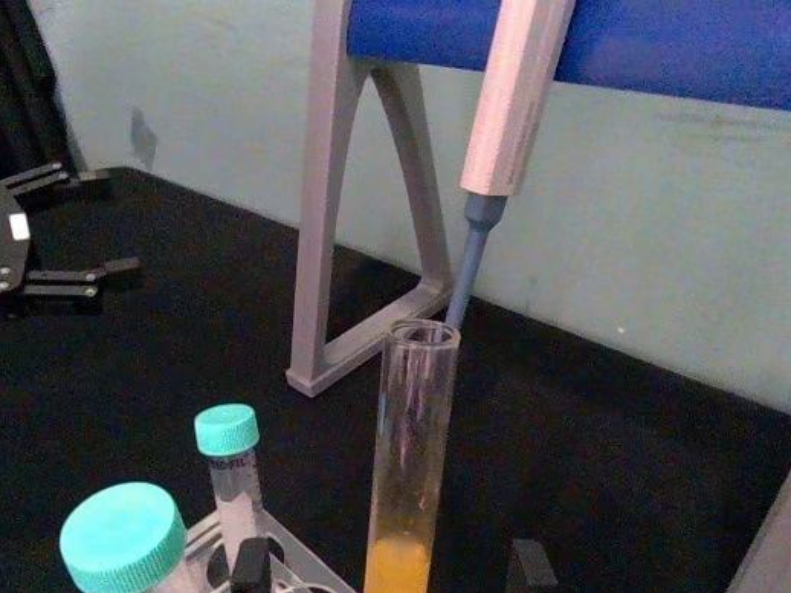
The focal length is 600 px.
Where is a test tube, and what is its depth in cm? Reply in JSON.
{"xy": [419, 347], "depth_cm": 13.6}
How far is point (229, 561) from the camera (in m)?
0.227
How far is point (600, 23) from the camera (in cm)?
22.5
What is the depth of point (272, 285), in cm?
52.6
